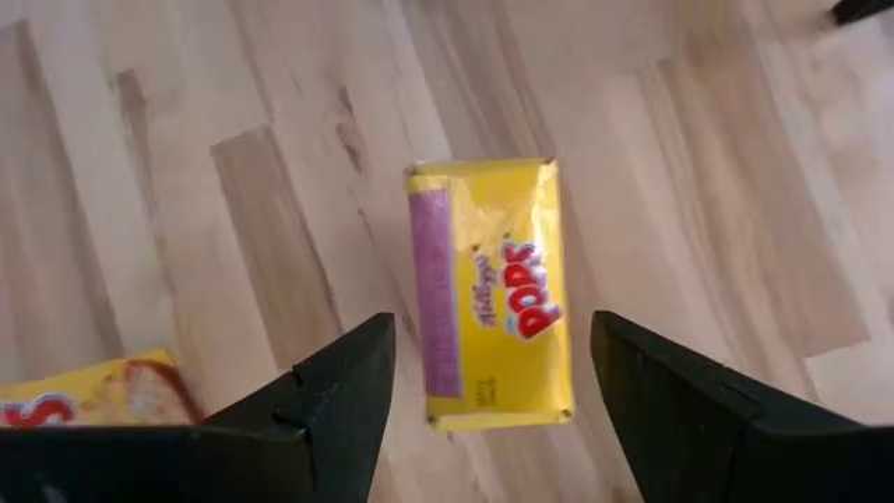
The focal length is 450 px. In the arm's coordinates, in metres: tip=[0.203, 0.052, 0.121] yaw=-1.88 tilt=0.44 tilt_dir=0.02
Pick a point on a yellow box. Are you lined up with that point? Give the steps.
Yellow box: pixel (485, 221)
Where the gripper would land: (500, 325)
Offset right in the picture ≈ -0.004 m
Offset up in the picture ≈ 0.027 m
Picture right, in the arm's axes = (cos(yaw), sin(yaw)) = (cos(-1.88), sin(-1.88)) = (-0.304, -0.953)
Picture up, in the arm's axes = (-sin(yaw), cos(yaw)) = (0.953, -0.304)
Move = offset right × picture right + offset up × picture up = -0.004 × (-0.304, -0.953) + 0.027 × (0.953, -0.304) = (0.027, -0.004) m
Target = tip + move = (0.203, 0.052) + (0.027, -0.004) = (0.230, 0.048) m
Distance to move = √(0.027² + (-0.004)²) = 0.027 m
Lined up (within 0.02 m)? 0.027 ≥ 0.02, so no
